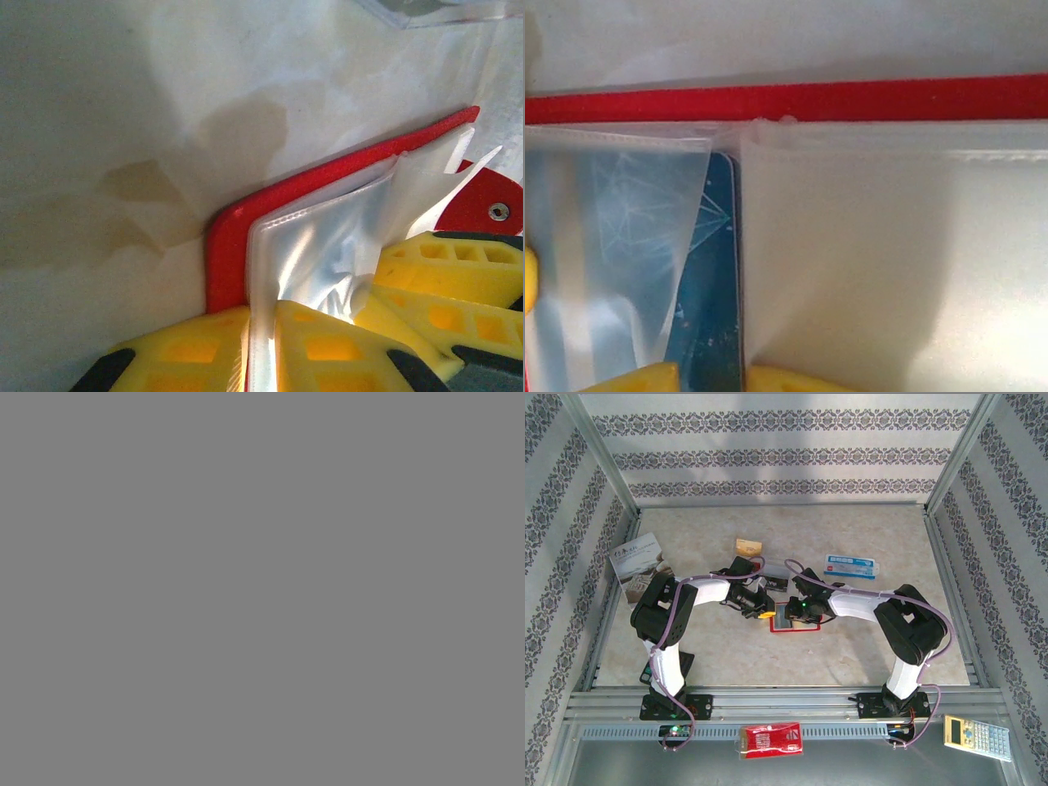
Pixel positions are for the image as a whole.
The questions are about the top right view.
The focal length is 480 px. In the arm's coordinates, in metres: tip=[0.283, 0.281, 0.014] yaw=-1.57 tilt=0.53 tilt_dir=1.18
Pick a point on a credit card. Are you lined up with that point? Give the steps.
Credit card: at (714, 311)
Going straight down, the gripper lands at: (724, 386)
Offset right in the picture: about -0.002 m
Offset up in the picture: about 0.016 m
Picture right, in the arm's axes = (cos(yaw), sin(yaw)) = (cos(-1.57), sin(-1.57)) = (0.001, -1.000)
Picture up, in the arm's axes = (-sin(yaw), cos(yaw)) = (1.000, 0.001)
Move = offset right * picture right + offset up * picture up = -0.002 * (0.001, -1.000) + 0.016 * (1.000, 0.001) = (0.016, 0.002) m
Target = tip + move = (0.283, 0.281) + (0.016, 0.002) = (0.299, 0.283) m
Distance to move = sqrt(0.016^2 + 0.002^2) = 0.016 m
Lined up (within 0.02 m)? 0.016 < 0.02, so yes
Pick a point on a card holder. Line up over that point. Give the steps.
Card holder: at (817, 101)
Going straight down, the gripper lands at: (724, 386)
Offset right in the picture: about 0.014 m
Offset up in the picture: about 0.055 m
Picture right, in the arm's axes = (cos(yaw), sin(yaw)) = (cos(-1.57), sin(-1.57)) = (0.001, -1.000)
Picture up, in the arm's axes = (-sin(yaw), cos(yaw)) = (1.000, 0.001)
Move = offset right * picture right + offset up * picture up = 0.014 * (0.001, -1.000) + 0.055 * (1.000, 0.001) = (0.055, -0.014) m
Target = tip + move = (0.283, 0.281) + (0.055, -0.014) = (0.338, 0.267) m
Distance to move = sqrt(0.055^2 + (-0.014)^2) = 0.057 m
Lined up before moving (within 0.02 m)? 0.057 >= 0.02, so no
